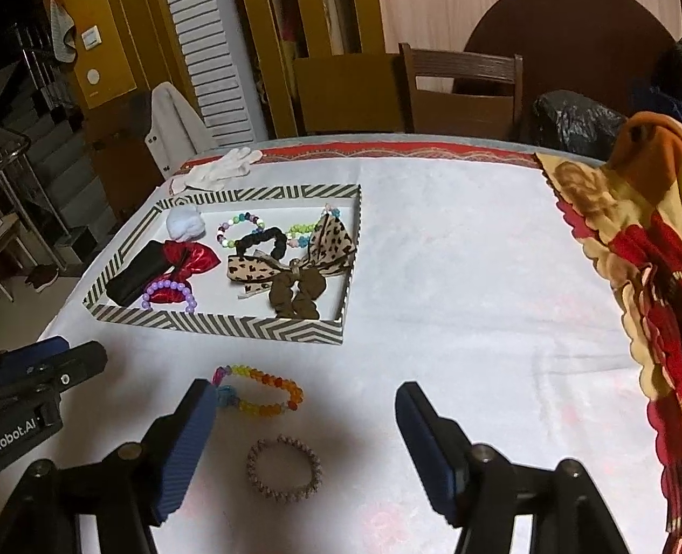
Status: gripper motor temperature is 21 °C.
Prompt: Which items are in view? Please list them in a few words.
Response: Patterned tray, bracelets, hair accessories, white glove, chair, table

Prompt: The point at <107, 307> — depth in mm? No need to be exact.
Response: About 313 millimetres.

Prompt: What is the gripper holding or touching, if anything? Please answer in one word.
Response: Nothing

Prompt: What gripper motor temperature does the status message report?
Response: The reported gripper motor temperature is 21 °C.

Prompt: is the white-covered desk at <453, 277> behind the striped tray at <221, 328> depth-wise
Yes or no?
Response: Yes.

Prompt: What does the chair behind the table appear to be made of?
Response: The chair appears to be made of wood.

